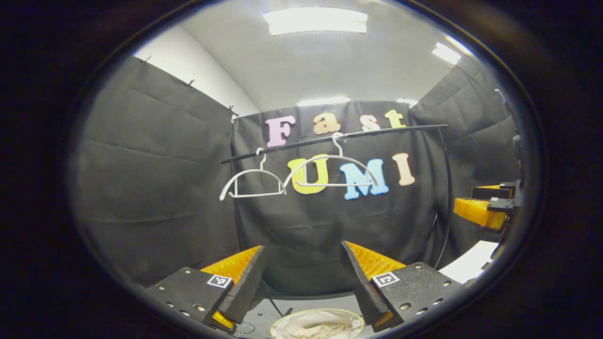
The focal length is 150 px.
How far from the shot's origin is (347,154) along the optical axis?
80.7 cm

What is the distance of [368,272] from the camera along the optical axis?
0.076 m

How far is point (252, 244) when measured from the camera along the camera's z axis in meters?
0.804

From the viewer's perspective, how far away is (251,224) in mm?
817
